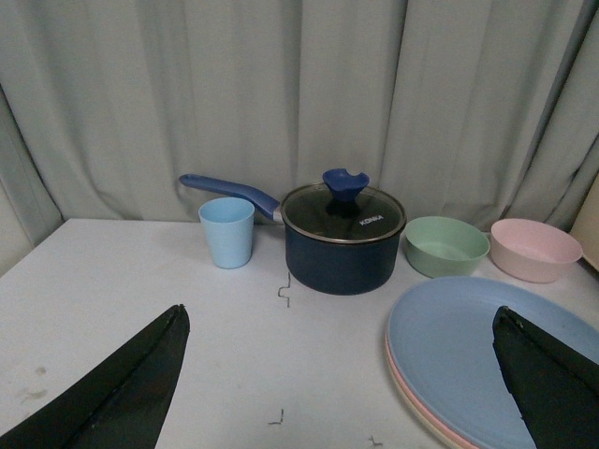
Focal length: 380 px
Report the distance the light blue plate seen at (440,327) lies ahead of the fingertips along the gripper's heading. About 9.5 inches.
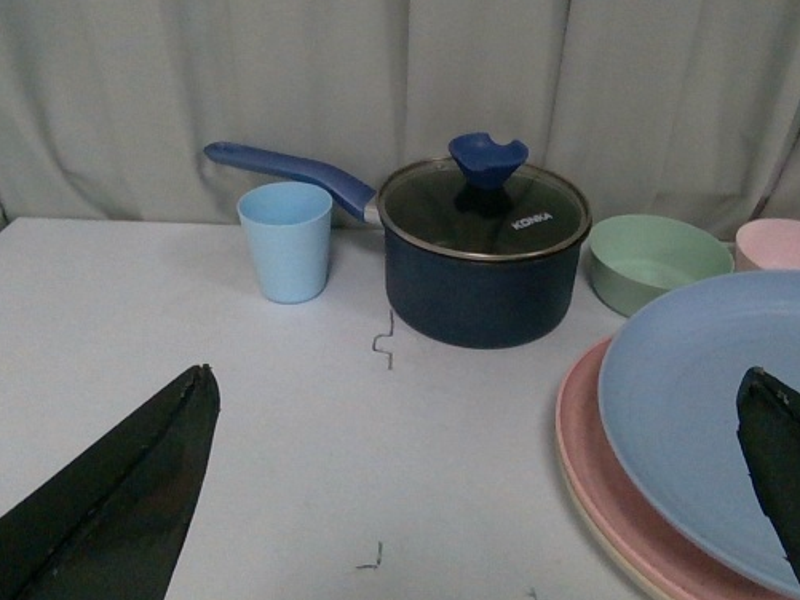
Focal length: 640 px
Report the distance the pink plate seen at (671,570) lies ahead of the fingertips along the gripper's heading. About 4.8 inches.
